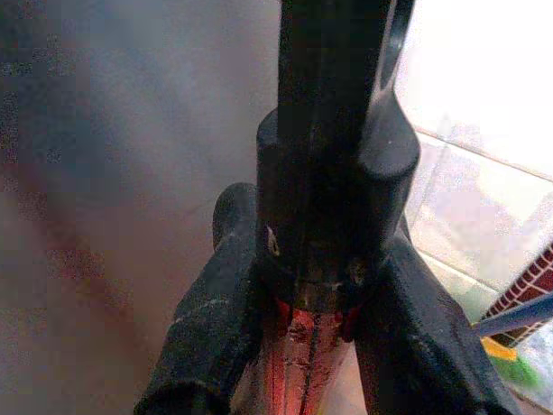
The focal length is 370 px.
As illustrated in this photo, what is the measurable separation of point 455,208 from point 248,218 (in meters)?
0.525

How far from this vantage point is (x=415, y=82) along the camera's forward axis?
17.67 inches

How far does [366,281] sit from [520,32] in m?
0.410

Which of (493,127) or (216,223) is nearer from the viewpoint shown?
(216,223)

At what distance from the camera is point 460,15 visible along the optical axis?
1.229 ft

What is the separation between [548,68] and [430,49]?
0.386 feet

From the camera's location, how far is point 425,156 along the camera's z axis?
19.97 inches

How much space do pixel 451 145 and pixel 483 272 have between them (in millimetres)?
239

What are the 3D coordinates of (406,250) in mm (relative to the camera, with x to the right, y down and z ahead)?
(25, 8, 71)

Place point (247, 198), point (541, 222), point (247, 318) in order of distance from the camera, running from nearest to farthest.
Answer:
1. point (247, 318)
2. point (247, 198)
3. point (541, 222)

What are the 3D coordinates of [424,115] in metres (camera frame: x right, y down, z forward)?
(0.192, -0.119, 0.470)

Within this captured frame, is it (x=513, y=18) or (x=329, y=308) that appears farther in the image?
(x=513, y=18)

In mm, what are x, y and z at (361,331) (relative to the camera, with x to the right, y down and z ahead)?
(18, 26, 75)

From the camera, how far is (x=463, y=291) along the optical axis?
2.095ft

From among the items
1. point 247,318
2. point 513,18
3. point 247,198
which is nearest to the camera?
point 247,318

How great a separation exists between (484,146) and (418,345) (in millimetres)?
465

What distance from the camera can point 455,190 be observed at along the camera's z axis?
51.4 cm

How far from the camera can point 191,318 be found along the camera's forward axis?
0.061m

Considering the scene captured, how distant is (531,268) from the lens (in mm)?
513

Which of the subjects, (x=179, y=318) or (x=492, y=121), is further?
(x=492, y=121)

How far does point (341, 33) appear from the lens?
5.1 centimetres

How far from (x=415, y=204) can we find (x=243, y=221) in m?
0.542

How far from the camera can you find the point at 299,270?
0.062m
